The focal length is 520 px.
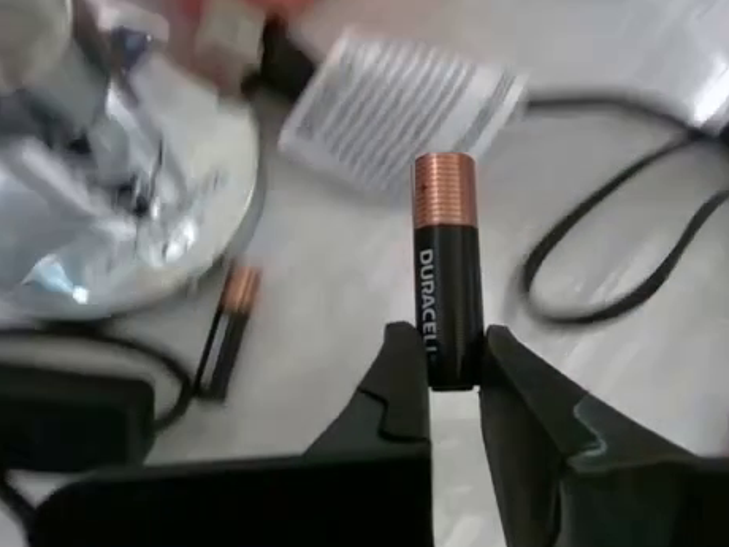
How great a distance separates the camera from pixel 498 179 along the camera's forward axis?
0.203 meters

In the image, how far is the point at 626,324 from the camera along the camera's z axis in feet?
0.618

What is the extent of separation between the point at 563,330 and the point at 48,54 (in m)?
0.171

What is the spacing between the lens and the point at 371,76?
16.6 cm

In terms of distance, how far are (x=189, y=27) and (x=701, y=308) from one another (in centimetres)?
22.2

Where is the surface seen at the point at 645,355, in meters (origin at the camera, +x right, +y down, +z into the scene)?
(0.106, 0.031, 0.185)

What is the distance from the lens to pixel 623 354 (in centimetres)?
18.5

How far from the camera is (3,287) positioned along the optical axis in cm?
15.4

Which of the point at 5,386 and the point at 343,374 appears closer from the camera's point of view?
the point at 5,386

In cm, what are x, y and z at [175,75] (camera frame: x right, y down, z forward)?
(-6.5, -6.8, 18.3)

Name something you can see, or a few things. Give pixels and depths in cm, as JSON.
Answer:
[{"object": "upright held battery", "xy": [441, 260], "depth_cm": 10.1}]

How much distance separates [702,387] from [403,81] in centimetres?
15.8

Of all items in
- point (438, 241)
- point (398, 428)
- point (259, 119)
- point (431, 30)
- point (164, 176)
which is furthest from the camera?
point (431, 30)

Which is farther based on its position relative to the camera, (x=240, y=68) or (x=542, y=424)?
(x=240, y=68)

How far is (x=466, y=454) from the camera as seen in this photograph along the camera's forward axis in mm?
171

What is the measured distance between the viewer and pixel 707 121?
0.218m

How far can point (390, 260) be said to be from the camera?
0.189 m

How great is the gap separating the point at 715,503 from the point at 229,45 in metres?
0.190
